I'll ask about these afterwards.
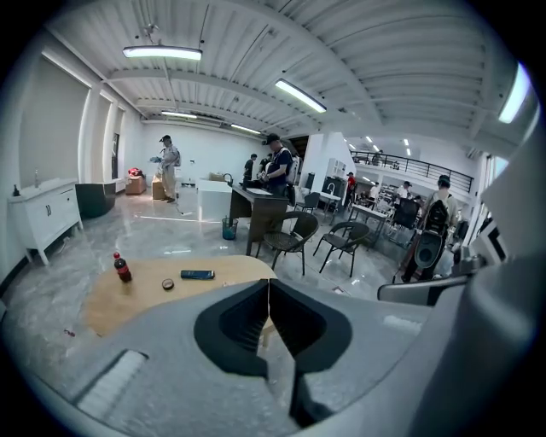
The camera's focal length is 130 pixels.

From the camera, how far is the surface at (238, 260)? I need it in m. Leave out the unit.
0.80
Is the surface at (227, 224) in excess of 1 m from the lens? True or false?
true
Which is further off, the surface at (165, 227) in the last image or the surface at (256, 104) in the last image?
surface at (256, 104) in the last image
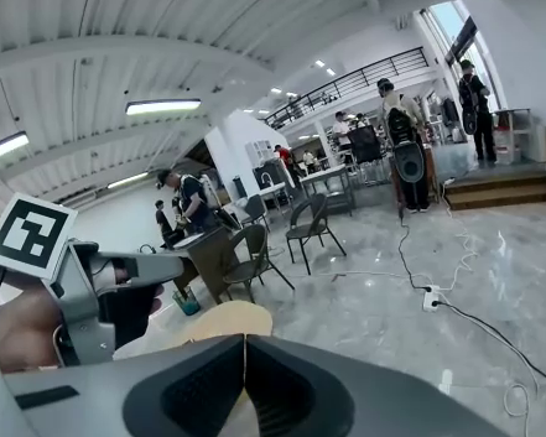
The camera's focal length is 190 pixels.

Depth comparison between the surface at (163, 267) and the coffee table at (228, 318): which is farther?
coffee table at (228, 318)
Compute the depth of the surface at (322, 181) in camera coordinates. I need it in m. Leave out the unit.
3.43
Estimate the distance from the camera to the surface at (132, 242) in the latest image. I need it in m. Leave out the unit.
4.22
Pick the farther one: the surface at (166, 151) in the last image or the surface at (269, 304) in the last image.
surface at (166, 151) in the last image
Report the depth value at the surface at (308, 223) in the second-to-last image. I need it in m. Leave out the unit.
1.33
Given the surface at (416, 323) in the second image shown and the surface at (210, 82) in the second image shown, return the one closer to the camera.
surface at (416, 323) in the second image shown
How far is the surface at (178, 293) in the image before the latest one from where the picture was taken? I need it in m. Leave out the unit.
0.47
